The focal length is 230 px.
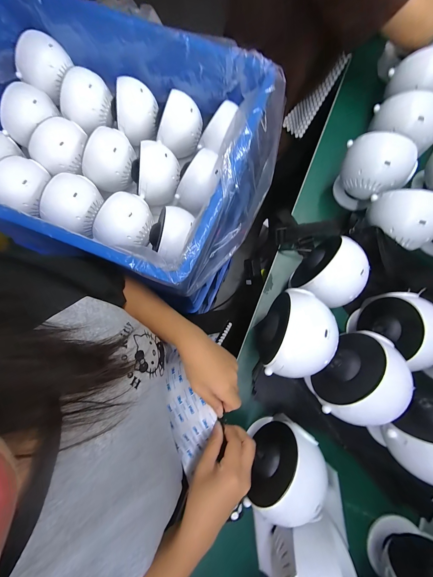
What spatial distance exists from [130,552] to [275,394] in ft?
0.820

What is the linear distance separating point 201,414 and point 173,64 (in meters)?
0.602

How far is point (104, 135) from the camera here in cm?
43.1

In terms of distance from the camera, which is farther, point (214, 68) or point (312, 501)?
point (214, 68)

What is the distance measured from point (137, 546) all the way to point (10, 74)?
0.784 m

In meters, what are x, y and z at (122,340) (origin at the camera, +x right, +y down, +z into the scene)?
(-0.112, 0.063, 0.279)

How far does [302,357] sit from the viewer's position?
0.271m

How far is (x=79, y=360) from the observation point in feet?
0.721

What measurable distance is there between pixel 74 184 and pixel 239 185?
277 millimetres

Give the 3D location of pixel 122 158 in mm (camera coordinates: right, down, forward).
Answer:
(-172, -236, 445)

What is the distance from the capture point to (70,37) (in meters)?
0.473

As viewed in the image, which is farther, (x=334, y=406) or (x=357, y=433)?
(x=357, y=433)

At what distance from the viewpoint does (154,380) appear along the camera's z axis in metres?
0.301

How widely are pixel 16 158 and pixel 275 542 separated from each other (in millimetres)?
698

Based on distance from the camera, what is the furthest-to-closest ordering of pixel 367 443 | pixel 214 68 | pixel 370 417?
pixel 214 68, pixel 367 443, pixel 370 417

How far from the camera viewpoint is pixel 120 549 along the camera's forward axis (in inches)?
8.10

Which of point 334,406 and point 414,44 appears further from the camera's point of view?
point 414,44

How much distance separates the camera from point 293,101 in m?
0.649

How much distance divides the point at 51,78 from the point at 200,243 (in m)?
0.489

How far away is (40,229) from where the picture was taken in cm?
33.5

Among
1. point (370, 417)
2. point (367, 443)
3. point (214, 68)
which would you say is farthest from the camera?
point (214, 68)

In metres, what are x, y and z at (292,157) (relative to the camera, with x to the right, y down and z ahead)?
(0.236, -0.400, 0.736)

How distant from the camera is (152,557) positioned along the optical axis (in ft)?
0.765
